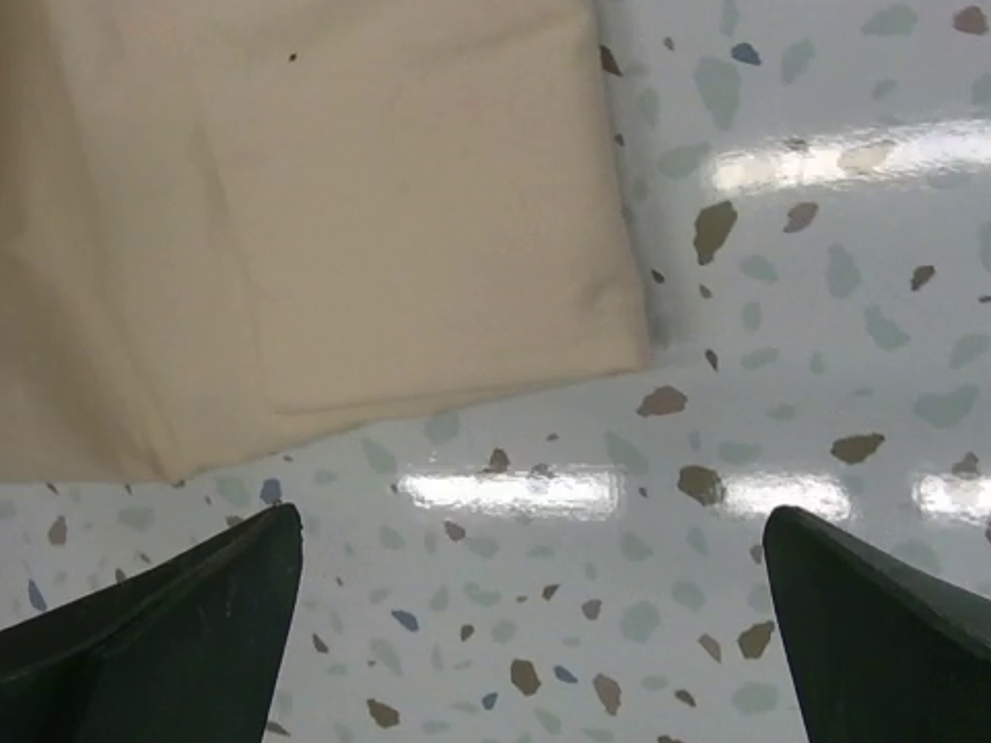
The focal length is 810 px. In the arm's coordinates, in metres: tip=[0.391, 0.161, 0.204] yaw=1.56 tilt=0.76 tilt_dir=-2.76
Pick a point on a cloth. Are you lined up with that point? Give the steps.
Cloth: pixel (227, 192)
Going straight down, the gripper lands at: (700, 390)
Gap right in the picture: about -0.216 m
Gap up in the picture: about 0.082 m
Picture right, in the arm's axes = (cos(yaw), sin(yaw)) = (cos(1.56), sin(1.56)) = (0.011, 1.000)
Picture up, in the arm's axes = (-sin(yaw), cos(yaw)) = (-1.000, 0.011)
Move = gap right * picture right + gap up * picture up = -0.216 * (0.011, 1.000) + 0.082 * (-1.000, 0.011) = (-0.084, -0.215) m
Target = tip + move = (0.391, 0.161) + (-0.084, -0.215) = (0.307, -0.054) m
Distance to move = sqrt((-0.084)^2 + (-0.215)^2) = 0.231 m
Lined up (within 0.02 m)? 0.231 >= 0.02, so no
